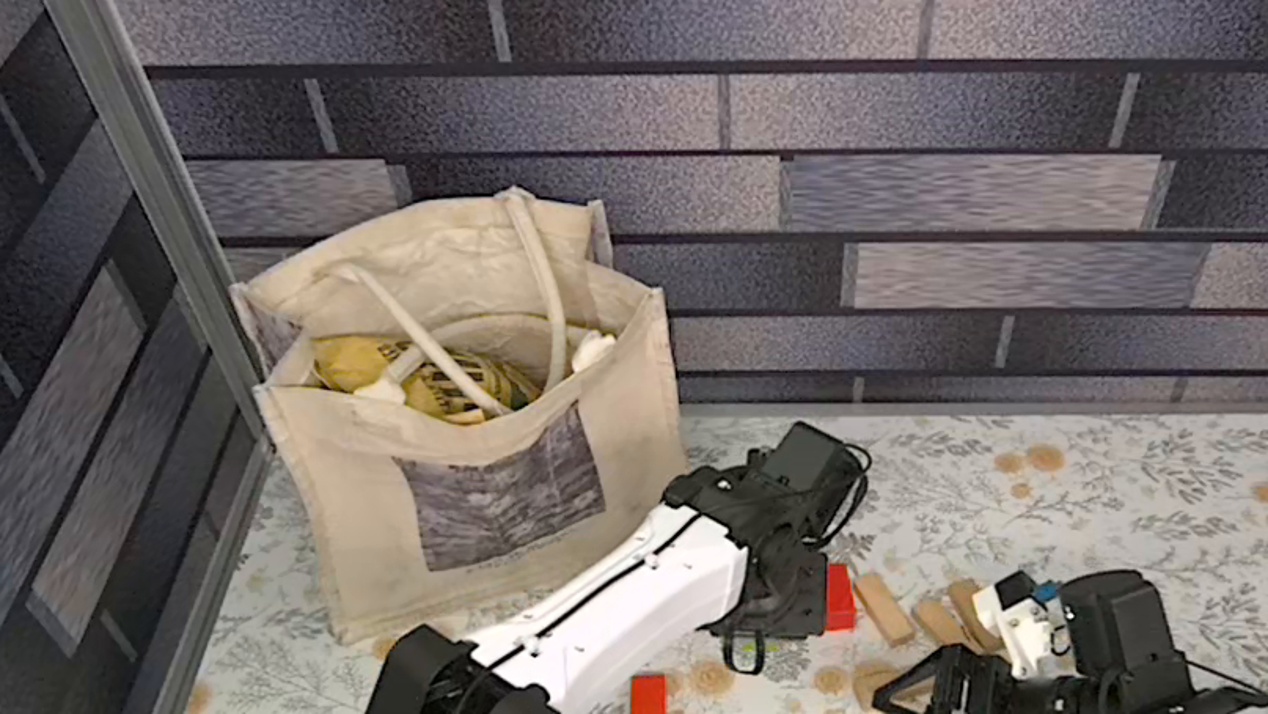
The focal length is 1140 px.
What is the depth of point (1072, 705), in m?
0.785
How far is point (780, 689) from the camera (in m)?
1.021
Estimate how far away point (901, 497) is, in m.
1.167
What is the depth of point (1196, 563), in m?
1.111
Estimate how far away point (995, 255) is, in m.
1.132
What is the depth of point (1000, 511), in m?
1.154
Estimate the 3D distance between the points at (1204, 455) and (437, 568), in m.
0.789
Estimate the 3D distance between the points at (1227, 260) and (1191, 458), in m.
0.205
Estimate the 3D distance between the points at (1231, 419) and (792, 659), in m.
0.570
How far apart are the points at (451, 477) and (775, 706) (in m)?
0.343
